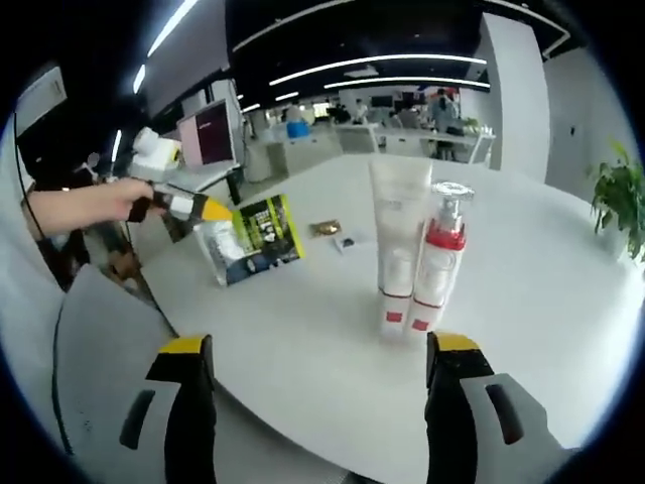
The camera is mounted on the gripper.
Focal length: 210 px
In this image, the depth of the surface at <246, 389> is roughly 19 cm.
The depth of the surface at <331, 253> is 38 cm.
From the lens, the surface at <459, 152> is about 261 cm away.
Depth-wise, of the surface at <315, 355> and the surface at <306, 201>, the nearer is the surface at <315, 355>.
